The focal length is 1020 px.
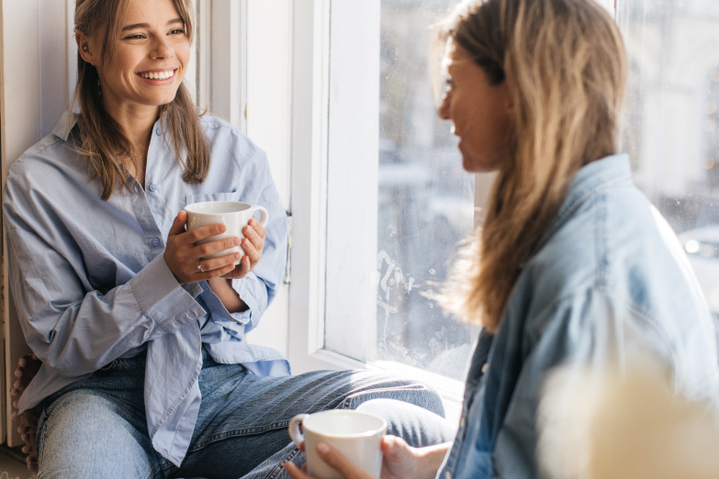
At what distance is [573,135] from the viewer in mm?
1097

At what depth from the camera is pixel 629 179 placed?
1.11 m

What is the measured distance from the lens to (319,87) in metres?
2.28

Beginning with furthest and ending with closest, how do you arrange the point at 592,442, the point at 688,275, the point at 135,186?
the point at 135,186 → the point at 688,275 → the point at 592,442

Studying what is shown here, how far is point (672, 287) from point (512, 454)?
0.24 m

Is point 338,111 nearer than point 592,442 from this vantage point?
No

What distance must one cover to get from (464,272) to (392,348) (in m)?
1.03

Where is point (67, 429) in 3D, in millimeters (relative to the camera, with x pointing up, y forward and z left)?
(-316, 1679, 485)

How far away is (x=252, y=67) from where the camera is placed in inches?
89.0

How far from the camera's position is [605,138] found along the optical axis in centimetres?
113

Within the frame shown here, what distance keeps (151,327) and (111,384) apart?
16cm

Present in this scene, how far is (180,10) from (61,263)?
1.75 feet

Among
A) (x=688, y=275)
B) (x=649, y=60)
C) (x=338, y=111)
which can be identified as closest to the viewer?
(x=688, y=275)

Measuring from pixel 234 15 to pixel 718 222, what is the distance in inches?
45.4

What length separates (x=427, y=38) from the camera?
203 cm

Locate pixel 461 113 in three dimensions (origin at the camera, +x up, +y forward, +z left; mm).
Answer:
(144, 1166, -116)

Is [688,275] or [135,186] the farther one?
[135,186]

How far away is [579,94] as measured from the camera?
3.58 feet

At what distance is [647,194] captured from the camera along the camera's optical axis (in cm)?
164

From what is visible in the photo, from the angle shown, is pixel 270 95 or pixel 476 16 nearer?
pixel 476 16

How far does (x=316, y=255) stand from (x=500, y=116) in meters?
1.24

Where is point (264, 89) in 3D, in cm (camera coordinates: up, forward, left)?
(34, 228, 21)

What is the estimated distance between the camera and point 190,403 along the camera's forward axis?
1838 mm
